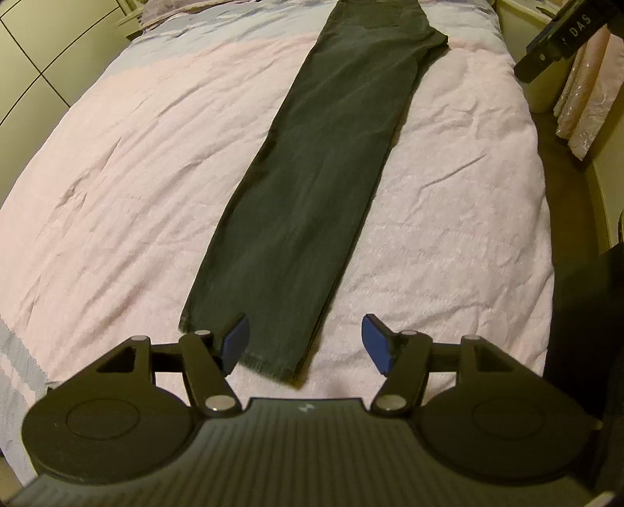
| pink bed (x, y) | <117, 164> |
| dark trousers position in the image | <324, 172> |
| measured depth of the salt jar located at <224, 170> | No salt jar in view. |
